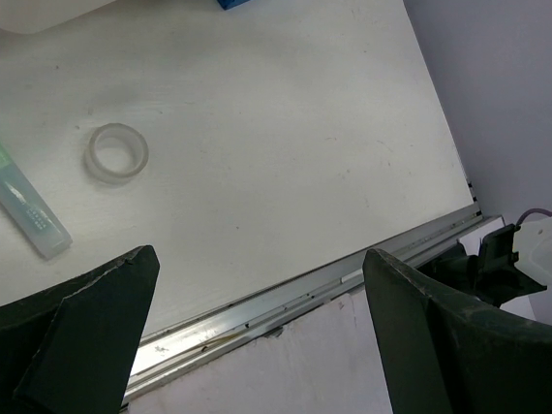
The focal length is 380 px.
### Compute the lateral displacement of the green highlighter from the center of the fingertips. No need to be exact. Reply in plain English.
18 centimetres left.

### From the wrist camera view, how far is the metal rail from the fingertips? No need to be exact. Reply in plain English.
About 29 centimetres from the metal rail.

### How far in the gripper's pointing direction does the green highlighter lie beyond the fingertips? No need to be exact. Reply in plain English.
10 centimetres from the fingertips.

